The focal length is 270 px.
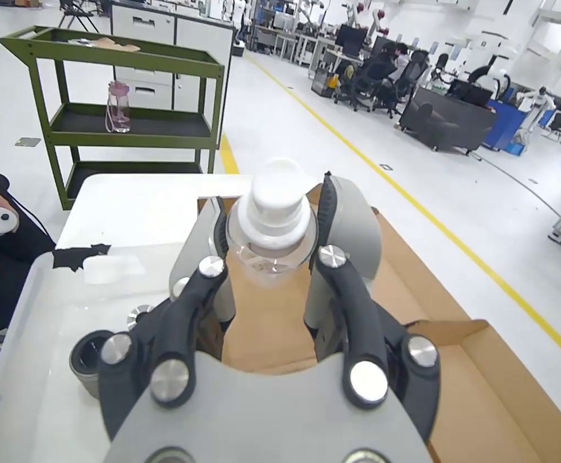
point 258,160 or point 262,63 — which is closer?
point 258,160

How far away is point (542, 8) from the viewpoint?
3.471 m

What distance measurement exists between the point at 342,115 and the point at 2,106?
3.273 m

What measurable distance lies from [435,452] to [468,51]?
371.2 cm

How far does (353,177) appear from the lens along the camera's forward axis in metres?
2.086

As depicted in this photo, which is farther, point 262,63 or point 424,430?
point 262,63

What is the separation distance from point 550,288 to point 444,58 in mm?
2666

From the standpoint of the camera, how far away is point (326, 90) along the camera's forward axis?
376.0cm

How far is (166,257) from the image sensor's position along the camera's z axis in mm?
380

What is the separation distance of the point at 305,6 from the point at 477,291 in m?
5.602

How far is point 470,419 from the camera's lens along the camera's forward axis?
1.094 feet

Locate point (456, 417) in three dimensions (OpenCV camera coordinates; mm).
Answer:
(211, 225, 325)

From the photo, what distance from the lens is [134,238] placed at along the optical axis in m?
0.491

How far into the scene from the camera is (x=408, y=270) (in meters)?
0.563

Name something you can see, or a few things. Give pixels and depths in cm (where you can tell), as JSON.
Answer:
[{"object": "bottle", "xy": [271, 250]}, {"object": "green cart", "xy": [118, 111], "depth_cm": 105.3}]

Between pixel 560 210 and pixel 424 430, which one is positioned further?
pixel 560 210

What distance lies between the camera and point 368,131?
3.005m

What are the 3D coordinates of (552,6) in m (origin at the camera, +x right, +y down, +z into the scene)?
(4.439, -3.577, 3.383)
